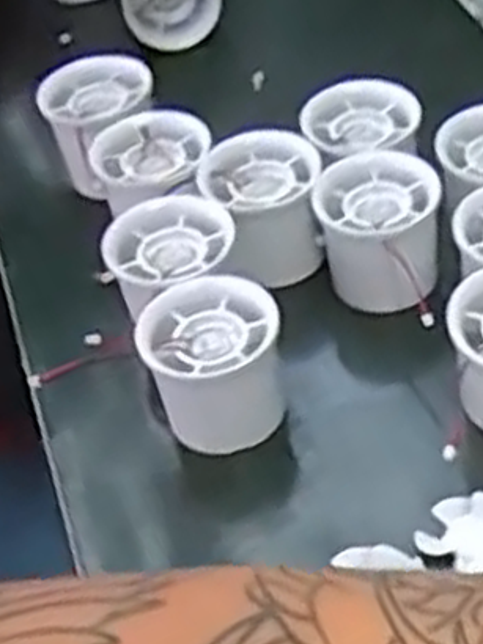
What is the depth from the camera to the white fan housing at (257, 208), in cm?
54.3
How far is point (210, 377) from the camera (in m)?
0.46
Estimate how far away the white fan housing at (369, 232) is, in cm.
53.4
